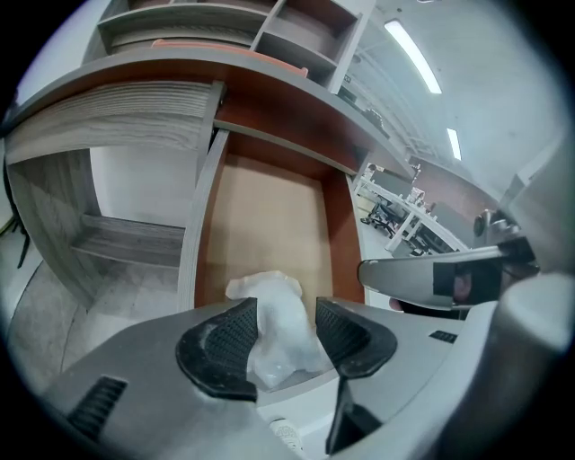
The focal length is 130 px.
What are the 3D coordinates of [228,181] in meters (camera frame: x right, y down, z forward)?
(-0.076, -0.061, 0.163)

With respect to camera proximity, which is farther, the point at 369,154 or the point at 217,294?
the point at 369,154

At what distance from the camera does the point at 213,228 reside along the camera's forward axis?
14.0 cm

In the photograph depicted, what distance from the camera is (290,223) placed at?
0.619ft

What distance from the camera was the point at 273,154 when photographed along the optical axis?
0.185m

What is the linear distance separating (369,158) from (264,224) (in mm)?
189

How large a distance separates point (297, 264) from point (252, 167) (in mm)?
154

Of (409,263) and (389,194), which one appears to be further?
(389,194)

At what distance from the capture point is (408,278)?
70 millimetres

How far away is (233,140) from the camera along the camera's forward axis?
0.499 ft

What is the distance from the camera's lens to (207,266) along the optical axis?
12.6 cm

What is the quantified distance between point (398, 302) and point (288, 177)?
216 millimetres

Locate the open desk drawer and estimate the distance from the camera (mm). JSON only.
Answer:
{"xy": [269, 216], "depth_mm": 177}

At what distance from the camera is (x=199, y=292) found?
0.335 ft

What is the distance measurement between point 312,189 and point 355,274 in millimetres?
154

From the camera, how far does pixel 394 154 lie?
134mm

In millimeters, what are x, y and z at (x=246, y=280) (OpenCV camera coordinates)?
(-42, 54, 131)

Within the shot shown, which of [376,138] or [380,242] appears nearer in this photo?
[376,138]
